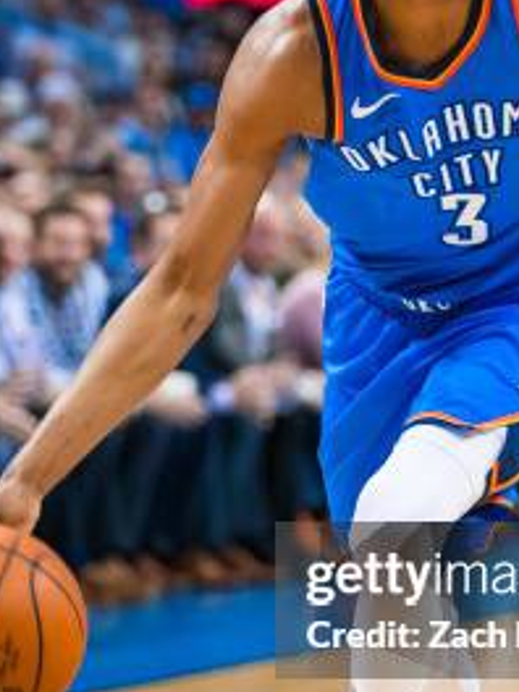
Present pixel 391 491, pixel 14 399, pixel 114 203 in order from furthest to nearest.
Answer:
1. pixel 114 203
2. pixel 14 399
3. pixel 391 491

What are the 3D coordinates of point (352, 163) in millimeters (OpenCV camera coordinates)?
(160, -314, 4445)

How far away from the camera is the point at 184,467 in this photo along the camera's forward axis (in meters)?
10.1

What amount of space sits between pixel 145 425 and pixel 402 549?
18.7 ft

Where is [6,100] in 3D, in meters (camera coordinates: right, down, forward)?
(-1.23, -1.19, 12.56)

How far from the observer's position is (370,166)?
174 inches

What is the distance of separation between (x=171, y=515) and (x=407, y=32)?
5.95m

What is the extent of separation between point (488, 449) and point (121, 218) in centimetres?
709

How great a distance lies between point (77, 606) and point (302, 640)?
15.6ft

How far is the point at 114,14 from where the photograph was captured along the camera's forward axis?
14.7 metres

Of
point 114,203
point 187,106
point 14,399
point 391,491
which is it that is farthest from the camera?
point 187,106

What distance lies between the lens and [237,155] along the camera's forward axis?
437 centimetres

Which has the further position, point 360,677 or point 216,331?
point 216,331

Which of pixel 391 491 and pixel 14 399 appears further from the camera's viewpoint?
pixel 14 399

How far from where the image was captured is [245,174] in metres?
4.37

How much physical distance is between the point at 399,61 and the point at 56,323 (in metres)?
5.52

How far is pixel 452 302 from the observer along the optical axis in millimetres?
4590

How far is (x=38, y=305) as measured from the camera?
978cm

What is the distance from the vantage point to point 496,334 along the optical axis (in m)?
4.49

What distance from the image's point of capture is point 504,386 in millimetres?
4373

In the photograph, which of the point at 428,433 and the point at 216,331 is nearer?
the point at 428,433

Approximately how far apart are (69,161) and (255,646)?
376cm

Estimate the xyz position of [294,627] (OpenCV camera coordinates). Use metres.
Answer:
(0.12, 0.99, 9.08)
